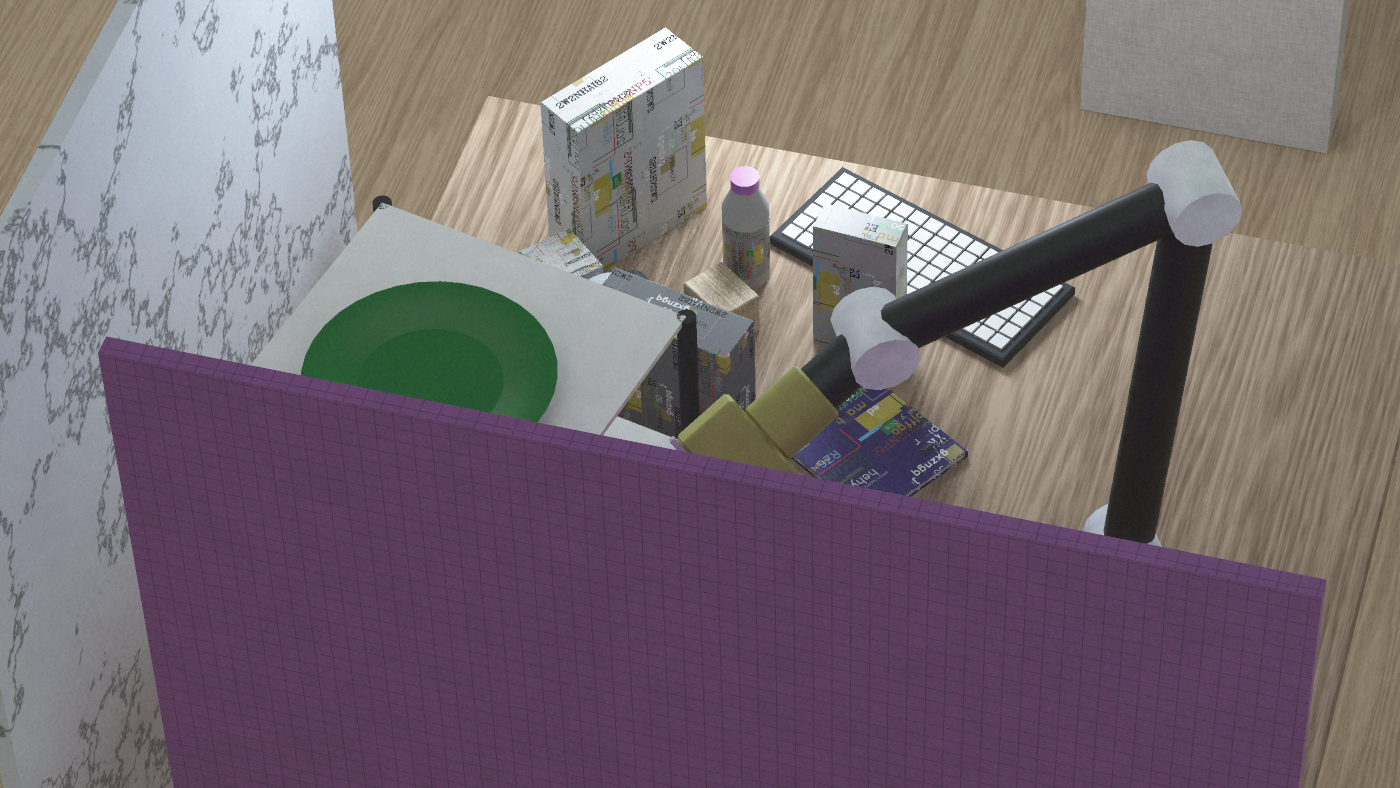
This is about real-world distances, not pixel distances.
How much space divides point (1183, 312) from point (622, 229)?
83.9 centimetres

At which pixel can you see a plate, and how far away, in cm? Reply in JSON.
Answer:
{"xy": [440, 349], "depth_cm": 421.8}

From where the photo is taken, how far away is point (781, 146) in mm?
6043

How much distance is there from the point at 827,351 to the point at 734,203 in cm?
56.4

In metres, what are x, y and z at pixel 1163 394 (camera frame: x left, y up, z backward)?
(-0.427, 0.000, -4.196)

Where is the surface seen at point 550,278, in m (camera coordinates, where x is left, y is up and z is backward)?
(0.140, 0.108, -4.282)

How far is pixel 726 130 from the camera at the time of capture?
19.900ft

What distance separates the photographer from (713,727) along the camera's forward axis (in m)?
4.07

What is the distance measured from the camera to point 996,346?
4.69 metres

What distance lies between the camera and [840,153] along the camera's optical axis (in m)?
6.03

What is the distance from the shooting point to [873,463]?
4592 mm

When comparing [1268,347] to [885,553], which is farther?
[1268,347]

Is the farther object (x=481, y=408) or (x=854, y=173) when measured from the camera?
(x=854, y=173)

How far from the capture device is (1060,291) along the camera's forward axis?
4741 mm

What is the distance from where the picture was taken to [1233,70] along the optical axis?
5.95 metres

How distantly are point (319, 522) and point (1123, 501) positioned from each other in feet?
2.60

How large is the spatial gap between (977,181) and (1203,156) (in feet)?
6.43

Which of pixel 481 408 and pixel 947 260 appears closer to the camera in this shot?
pixel 481 408
